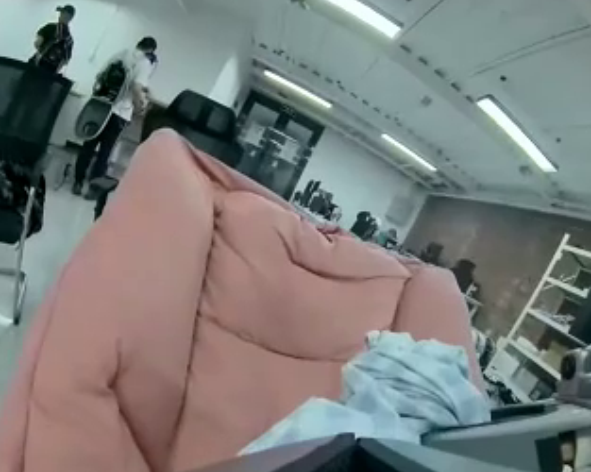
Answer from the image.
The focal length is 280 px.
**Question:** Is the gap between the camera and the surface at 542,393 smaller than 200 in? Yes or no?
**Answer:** yes

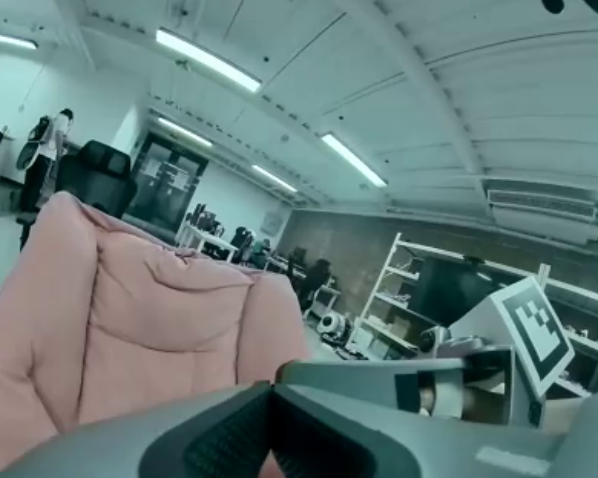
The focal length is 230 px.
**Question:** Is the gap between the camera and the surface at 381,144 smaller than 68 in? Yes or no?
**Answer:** no

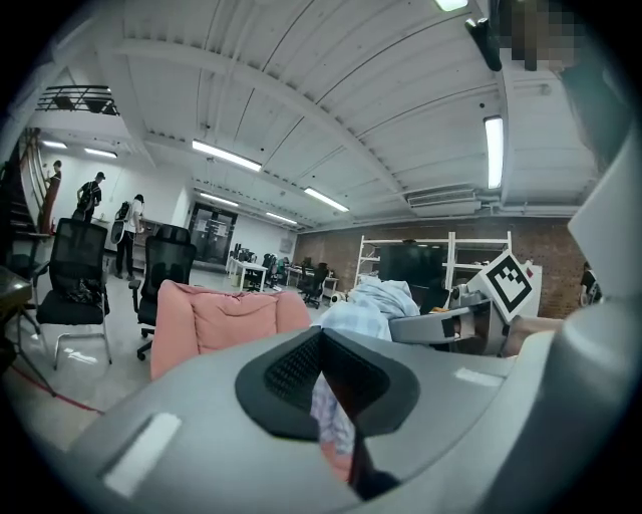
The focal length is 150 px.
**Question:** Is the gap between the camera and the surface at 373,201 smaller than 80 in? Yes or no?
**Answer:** no

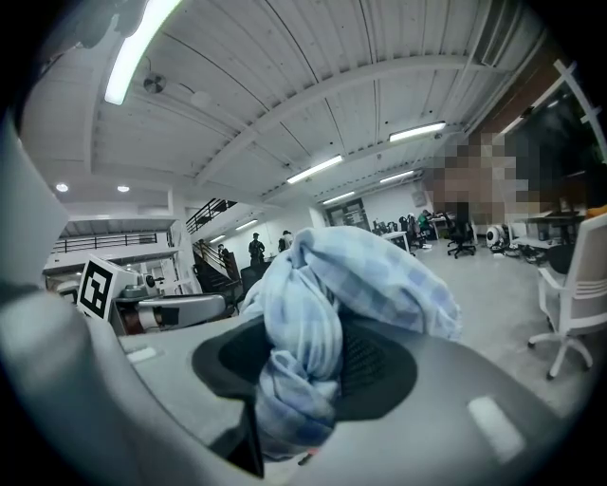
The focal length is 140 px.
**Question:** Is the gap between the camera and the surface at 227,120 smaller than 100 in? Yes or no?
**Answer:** yes

